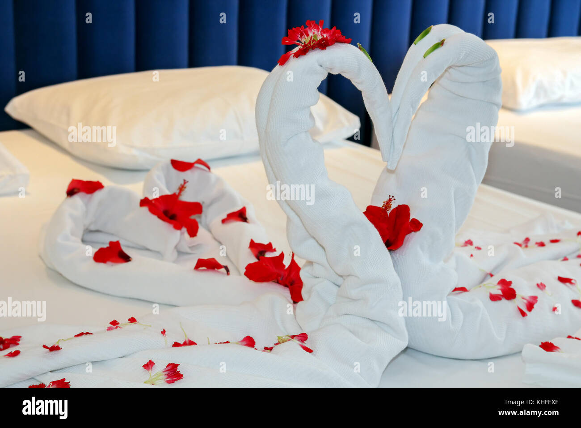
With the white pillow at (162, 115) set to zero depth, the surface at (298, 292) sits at -0.5 metres.
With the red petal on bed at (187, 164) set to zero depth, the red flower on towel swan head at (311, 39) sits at -0.4 metres.
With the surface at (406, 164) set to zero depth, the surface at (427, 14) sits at 1.2 metres.
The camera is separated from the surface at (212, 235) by 1.4 metres.
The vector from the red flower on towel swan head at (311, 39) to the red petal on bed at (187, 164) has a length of 0.5 metres.
